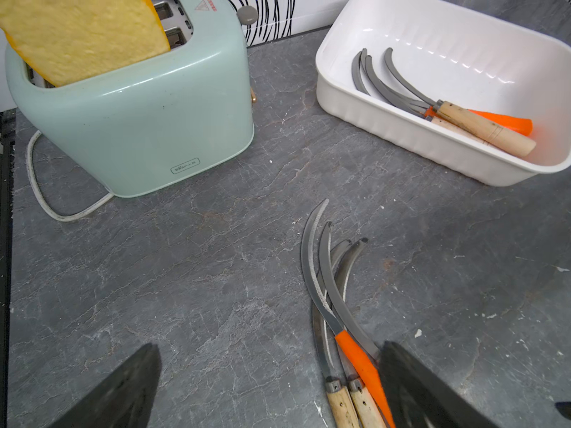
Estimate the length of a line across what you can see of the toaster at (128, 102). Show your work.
True span ≈ 20.8 cm
Edge pixels: (36, 127), (249, 70)
Span in the image = √((249 − 36)² + (127 − 70)²) = 220 px
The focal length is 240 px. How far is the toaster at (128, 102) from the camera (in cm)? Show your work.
Distance from the camera = focal length × true span ÷ span in the image = 240 × 20.8 ÷ 220 = 22.7 cm
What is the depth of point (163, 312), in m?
0.30
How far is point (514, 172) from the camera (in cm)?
30.5
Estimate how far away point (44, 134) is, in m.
0.23
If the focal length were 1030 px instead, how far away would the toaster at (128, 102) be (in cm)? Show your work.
Distance from the camera = focal length × true span ÷ span in the image = 1030 × 20.8 ÷ 220 = 97.4 cm
